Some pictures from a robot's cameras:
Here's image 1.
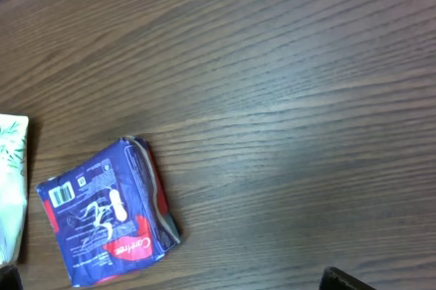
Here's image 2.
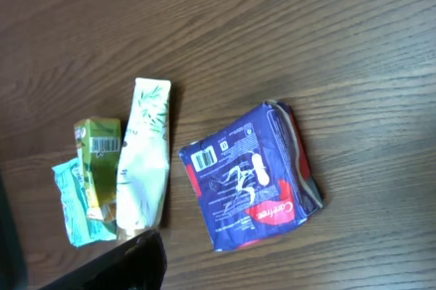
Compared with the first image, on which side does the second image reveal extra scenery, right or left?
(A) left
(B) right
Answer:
A
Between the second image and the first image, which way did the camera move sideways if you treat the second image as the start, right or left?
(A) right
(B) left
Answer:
A
